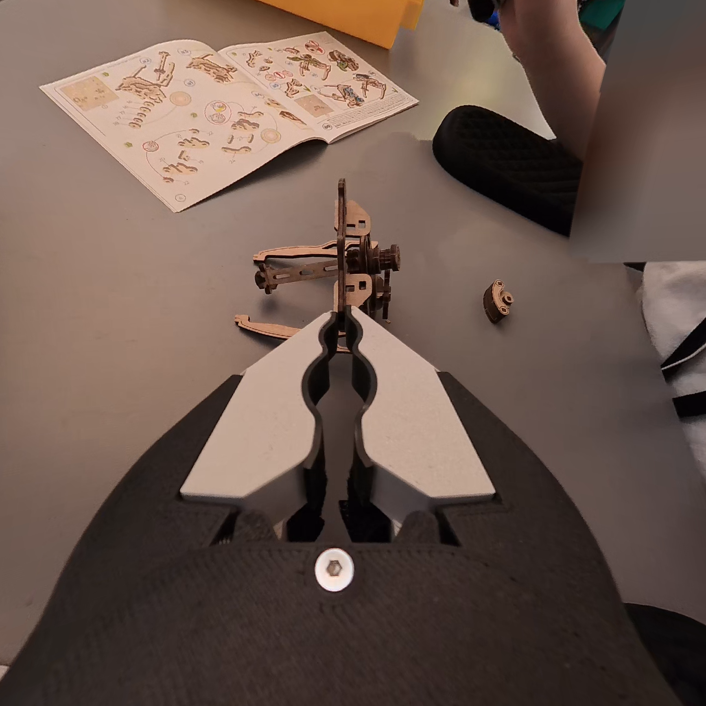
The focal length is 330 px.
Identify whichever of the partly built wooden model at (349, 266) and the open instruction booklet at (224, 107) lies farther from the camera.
The more distant is the open instruction booklet.
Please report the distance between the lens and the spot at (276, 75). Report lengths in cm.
Looks like 30 cm.
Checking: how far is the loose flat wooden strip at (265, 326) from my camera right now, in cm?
Maybe 18 cm.
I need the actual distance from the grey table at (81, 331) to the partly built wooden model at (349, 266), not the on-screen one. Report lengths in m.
That's roughly 0.14 m.
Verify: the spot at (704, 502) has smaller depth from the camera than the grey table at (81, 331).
no
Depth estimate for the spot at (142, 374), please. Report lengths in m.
It's 0.16 m away.
